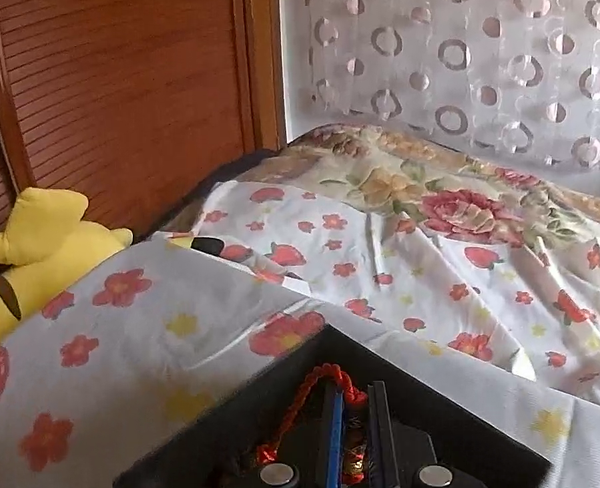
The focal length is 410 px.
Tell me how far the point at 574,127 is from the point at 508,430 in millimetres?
1785

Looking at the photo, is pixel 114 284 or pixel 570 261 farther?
pixel 570 261

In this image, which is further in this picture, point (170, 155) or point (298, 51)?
point (298, 51)

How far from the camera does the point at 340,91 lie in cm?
202.3

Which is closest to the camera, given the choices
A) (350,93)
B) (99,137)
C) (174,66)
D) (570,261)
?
(570,261)

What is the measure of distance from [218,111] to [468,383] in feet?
3.445

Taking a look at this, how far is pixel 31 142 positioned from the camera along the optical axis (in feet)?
2.163

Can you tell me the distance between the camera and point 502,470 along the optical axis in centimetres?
13.3

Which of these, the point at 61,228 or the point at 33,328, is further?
the point at 61,228

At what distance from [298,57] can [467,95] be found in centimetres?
89.2

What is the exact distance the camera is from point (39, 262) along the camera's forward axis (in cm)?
54.9

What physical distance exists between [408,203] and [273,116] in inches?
52.92

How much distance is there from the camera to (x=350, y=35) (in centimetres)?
183.4

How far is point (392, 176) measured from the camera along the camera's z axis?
104.8 cm

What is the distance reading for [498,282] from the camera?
692 mm

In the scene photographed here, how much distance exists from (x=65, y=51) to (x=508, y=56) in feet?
5.389

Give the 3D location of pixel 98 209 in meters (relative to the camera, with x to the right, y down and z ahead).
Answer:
(-0.455, -0.088, 0.847)

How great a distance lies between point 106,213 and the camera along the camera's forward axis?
34.29 inches

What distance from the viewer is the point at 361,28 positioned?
178.5cm

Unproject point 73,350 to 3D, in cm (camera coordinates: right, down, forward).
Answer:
(-18.0, 7.6, 27.9)

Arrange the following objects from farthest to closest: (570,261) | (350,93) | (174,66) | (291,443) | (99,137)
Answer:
(350,93), (174,66), (99,137), (570,261), (291,443)

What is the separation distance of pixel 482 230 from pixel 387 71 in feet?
4.164

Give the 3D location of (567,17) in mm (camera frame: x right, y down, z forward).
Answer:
(1047, -991, 1248)
